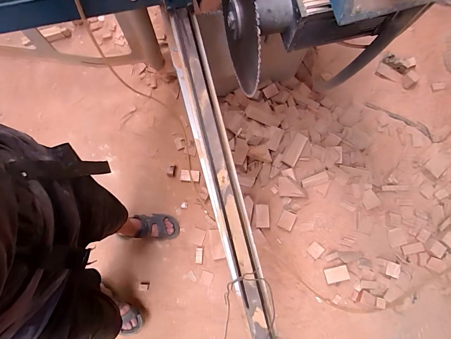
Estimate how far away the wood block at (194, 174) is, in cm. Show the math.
Edges: (180, 175), (199, 176)
True span ≈ 9.3 cm
Span in the image = √((199 - 180)² + (176 - 175)²) = 19 px
Focal length ≈ 280 px
Depth = focal length × true span / span in the image = 280 × 9.3 / 19 = 137.1 cm
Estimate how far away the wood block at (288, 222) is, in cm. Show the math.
Edges: (290, 211), (283, 229)
True span ≈ 8.3 cm
Span in the image = √((290 - 283)² + (229 - 211)²) = 19 px
Depth = focal length × true span / span in the image = 280 × 8.3 / 19 = 122.3 cm
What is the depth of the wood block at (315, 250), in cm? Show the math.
Edges: (309, 245), (321, 255)
True span ≈ 6.7 cm
Span in the image = √((321 - 309)² + (255 - 245)²) = 16 px
Depth = focal length × true span / span in the image = 280 × 6.7 / 16 = 117.2 cm
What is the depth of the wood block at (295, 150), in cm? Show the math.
Edges: (303, 135), (286, 164)
True span ≈ 15.0 cm
Span in the image = √((303 - 286)² + (164 - 135)²) = 34 px
Depth = focal length × true span / span in the image = 280 × 15.0 / 34 = 123.5 cm
